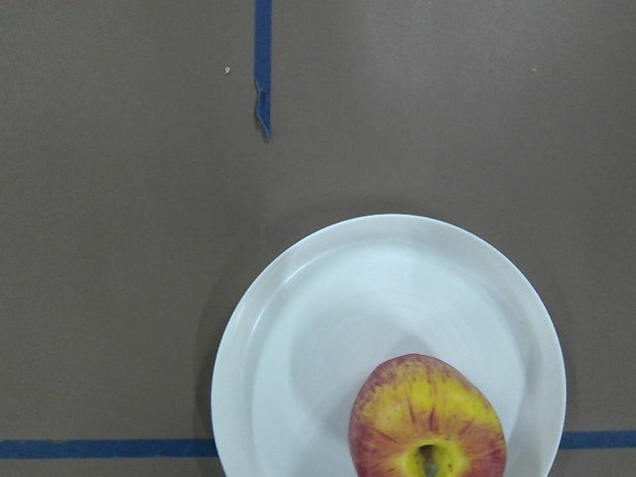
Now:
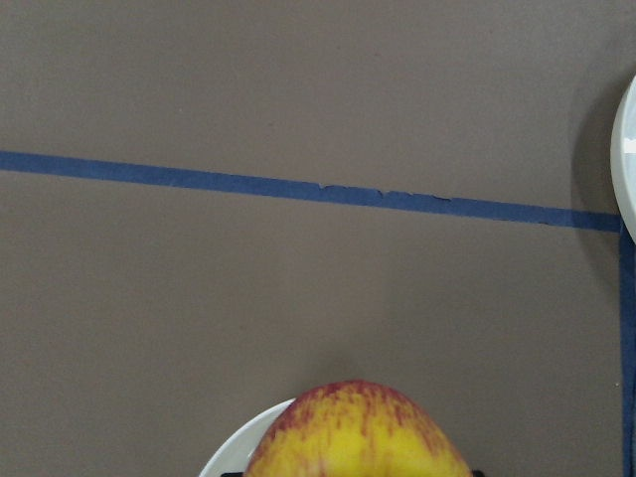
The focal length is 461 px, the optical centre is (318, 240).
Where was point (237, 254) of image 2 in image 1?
out of view
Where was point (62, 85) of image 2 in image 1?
out of view
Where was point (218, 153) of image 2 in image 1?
out of view
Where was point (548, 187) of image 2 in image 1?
[166, 424]
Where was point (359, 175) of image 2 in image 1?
out of view
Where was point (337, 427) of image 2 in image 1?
moved
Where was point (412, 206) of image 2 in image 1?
[25, 459]
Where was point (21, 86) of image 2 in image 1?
out of view
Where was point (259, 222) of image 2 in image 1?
out of view
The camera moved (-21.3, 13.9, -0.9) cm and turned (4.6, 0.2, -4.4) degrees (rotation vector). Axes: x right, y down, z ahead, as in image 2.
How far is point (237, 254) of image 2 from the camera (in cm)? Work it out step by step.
Same point in image 1: out of view, so can't triangulate
Estimated depth ≈ 23.0 cm
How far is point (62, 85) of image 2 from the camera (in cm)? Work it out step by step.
Same point in image 1: out of view, so can't triangulate
Estimated depth ≈ 23.6 cm
